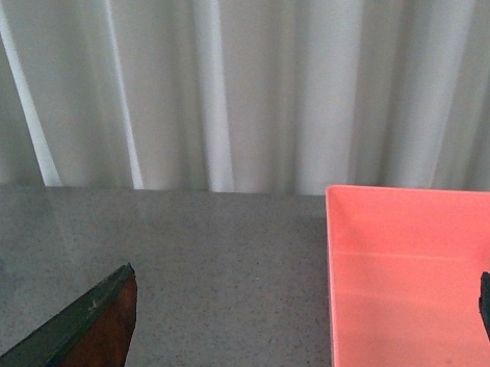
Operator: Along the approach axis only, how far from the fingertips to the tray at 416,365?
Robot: 0.195 m
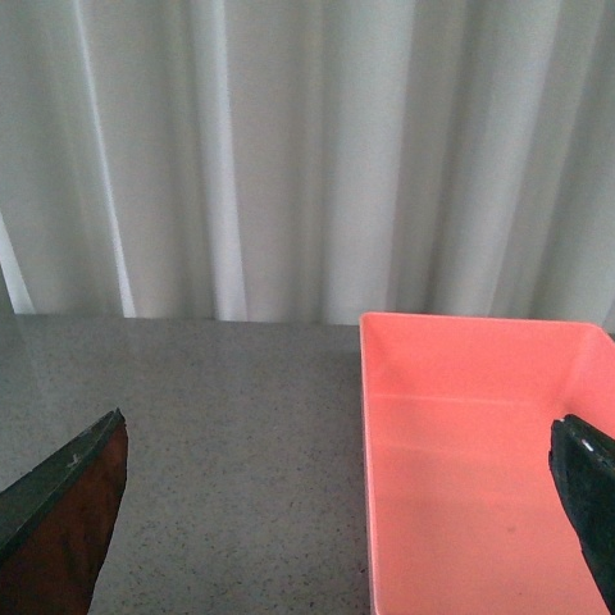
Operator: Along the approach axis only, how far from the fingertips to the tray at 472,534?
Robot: 0.195 m
